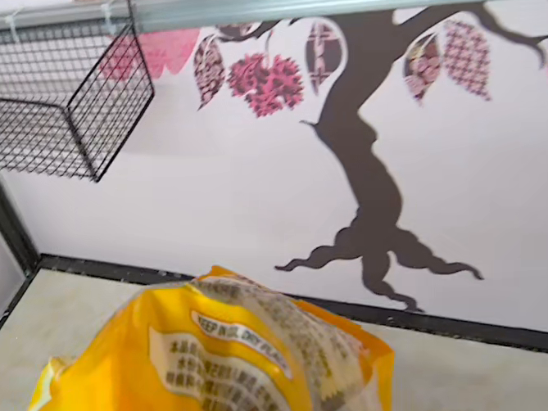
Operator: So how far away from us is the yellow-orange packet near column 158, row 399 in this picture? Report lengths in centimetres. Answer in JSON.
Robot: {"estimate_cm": 9.4}
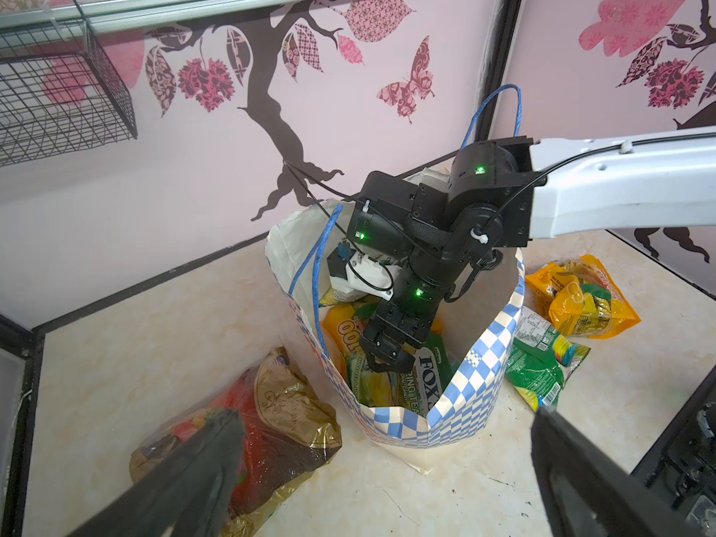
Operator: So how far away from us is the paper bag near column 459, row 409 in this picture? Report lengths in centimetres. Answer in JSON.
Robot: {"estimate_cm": 24.2}
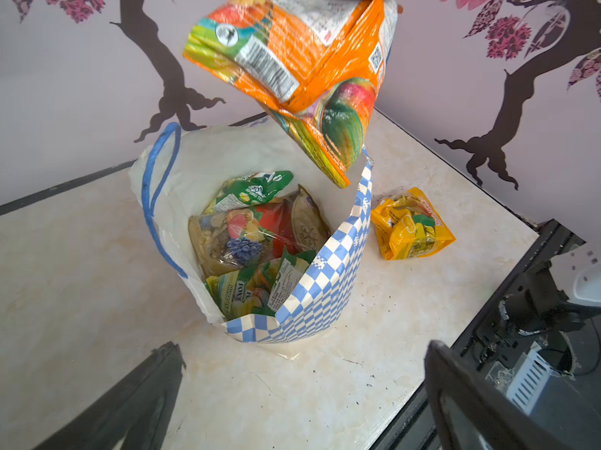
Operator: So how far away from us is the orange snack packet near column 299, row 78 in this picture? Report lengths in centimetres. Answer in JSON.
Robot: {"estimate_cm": 14.6}
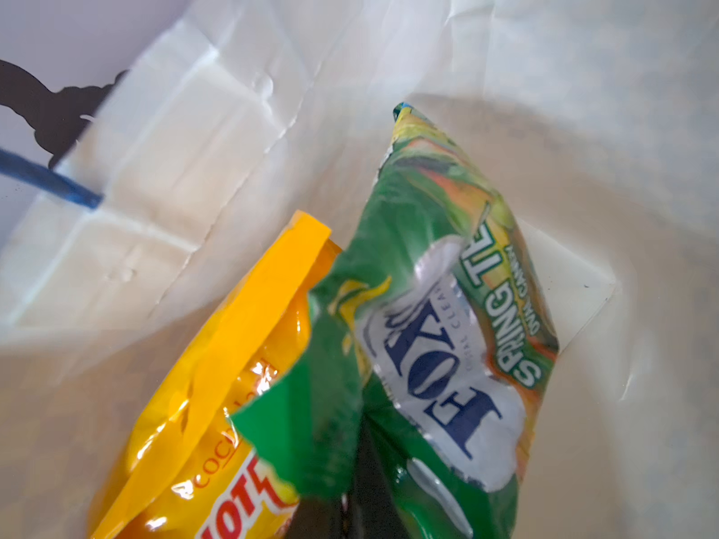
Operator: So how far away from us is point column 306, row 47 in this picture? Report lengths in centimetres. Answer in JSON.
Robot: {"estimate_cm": 9.5}
